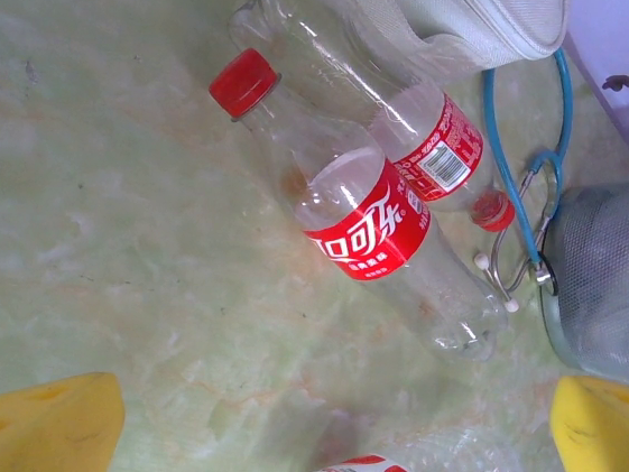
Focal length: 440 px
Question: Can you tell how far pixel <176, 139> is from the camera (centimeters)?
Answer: ~22 cm

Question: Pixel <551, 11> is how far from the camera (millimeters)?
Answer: ~270 mm

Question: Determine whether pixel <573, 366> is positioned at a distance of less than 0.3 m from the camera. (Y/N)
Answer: N

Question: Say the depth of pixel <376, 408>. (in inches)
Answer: ~12 in

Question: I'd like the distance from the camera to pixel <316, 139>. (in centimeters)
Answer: ~22 cm

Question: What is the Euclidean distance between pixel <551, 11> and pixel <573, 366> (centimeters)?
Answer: ~37 cm

